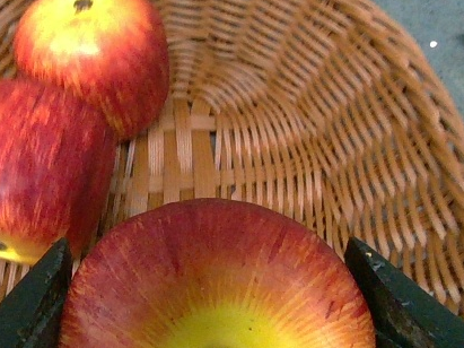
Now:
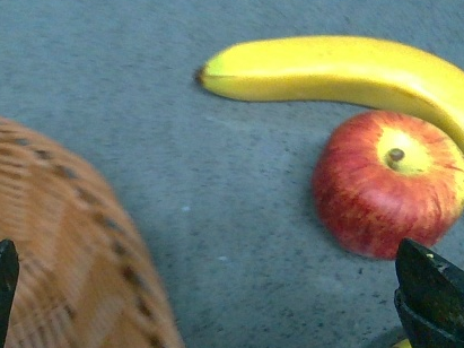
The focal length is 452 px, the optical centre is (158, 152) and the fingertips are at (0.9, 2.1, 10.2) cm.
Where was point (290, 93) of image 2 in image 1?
out of view
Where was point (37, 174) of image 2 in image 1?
[359, 36]
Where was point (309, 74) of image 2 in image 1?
out of view
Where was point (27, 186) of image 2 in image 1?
[333, 46]
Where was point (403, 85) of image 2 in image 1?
out of view
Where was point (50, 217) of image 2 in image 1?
[346, 82]
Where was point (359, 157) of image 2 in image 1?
out of view
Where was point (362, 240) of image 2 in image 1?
out of view
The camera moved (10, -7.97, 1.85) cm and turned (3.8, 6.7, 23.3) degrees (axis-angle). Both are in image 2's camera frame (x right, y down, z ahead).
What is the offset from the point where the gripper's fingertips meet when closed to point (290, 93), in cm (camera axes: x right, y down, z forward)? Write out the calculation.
In image 1: out of view, so can't triangulate
Depth by eye ≈ 28.9 cm
Right of the camera = (x - centre x) * depth / focal length = (290 - 158) * 28.9 / 452 = 8.4 cm
Down from the camera = (y - centre y) * depth / focal length = (93 - 152) * 28.9 / 452 = -3.8 cm
From the fingertips = (right, down, depth) - fingertips = (8.4, -3.8, 28.9) - (0.9, 2.1, 10.2) = (7.5, -5.9, 18.7) cm
Would the fingertips close on that exact spot? no
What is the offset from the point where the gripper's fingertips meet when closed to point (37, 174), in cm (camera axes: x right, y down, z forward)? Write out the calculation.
In image 1: (359, 36)
Lens distortion: small
Corrected for the turn = (359, 36) rotated by (-3.8, -6.7, -23.3) degrees = (245, 15)
Shift in x = 245 - 37 = 208 px
Pixels from centre = 245 - 158 = 87 px
Depth = (focal length * move right - pixels from centre * move ahead) / shift = (452 * 10 - 87 * 1.85) / 208 = (4520 - 160.95) / 208 = 4359.05 / 208 = 21.0 cm
Right of the camera = (x - centre x) * depth / focal length = (37 - 158) * 21.0 / 452 = -5.6 cm
Down from the camera = (y - centre y) * depth / focal length = (174 - 152) * 21.0 / 452 = 1.0 cm
From the fingertips = (right, down, depth) - fingertips = (-5.6, 1.0, 21.0) - (0.9, 2.1, 10.2) = (-6.5, -1.1, 10.8) cm
Would the fingertips close on that exact spot? no
